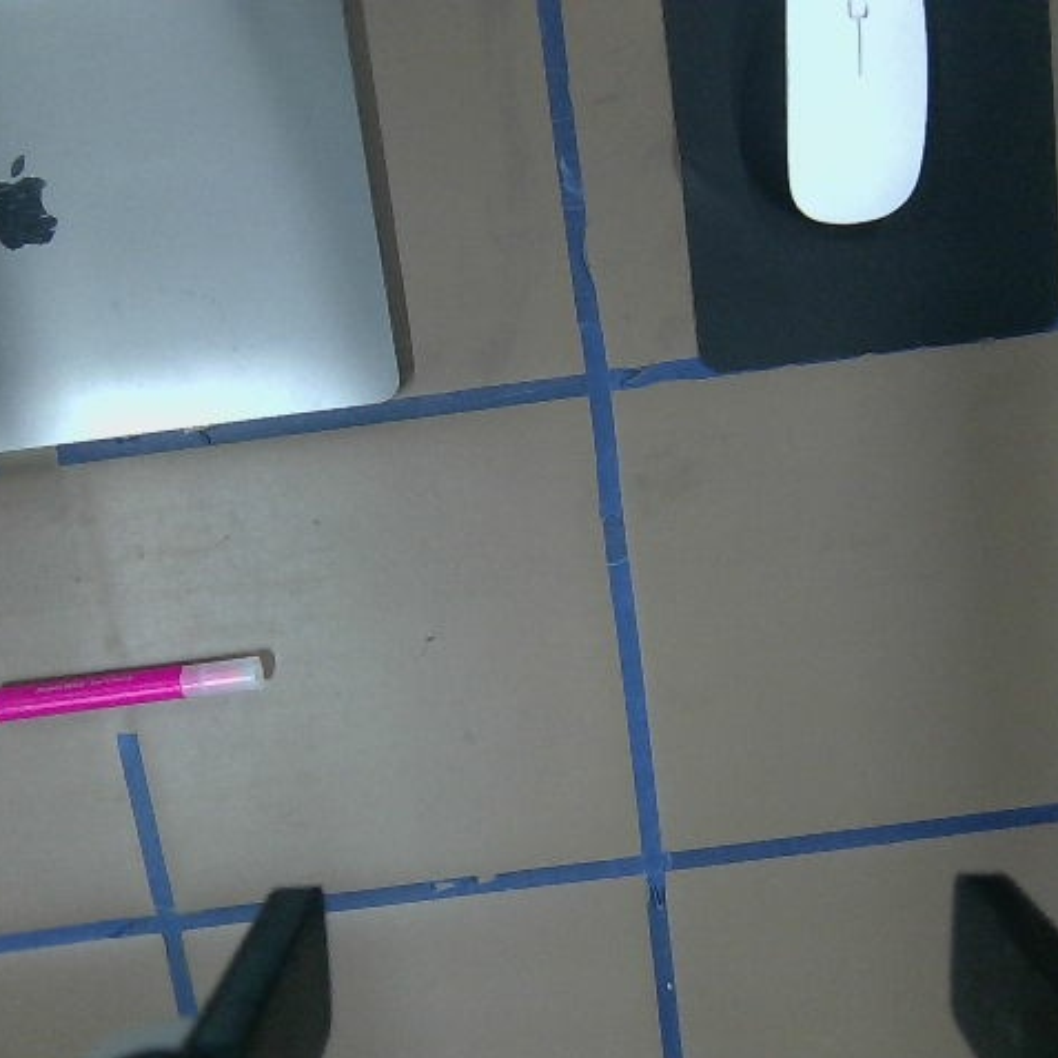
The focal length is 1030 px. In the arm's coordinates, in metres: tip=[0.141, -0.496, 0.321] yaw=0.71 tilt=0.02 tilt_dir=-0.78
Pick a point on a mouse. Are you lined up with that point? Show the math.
Mouse: pixel (855, 54)
Going straight down, the gripper lands at: (583, 570)
Gap right in the image ≈ 0.111 m
Gap up in the image ≈ 0.214 m
Image right, in the arm's axes = (cos(yaw), sin(yaw)) = (cos(0.71), sin(0.71)) = (0.758, 0.652)
Image up, in the arm's axes = (-sin(yaw), cos(yaw)) = (-0.652, 0.758)
Move = gap right * image right + gap up * image up = 0.111 * (0.758, 0.652) + 0.214 * (-0.652, 0.758) = (-0.055, 0.235) m
Target = tip + move = (0.141, -0.496) + (-0.055, 0.235) = (0.086, -0.261) m
Distance to move = sqrt((-0.055)^2 + 0.235^2) = 0.241 m
Lined up (within 0.02 m)? 0.241 >= 0.02, so no
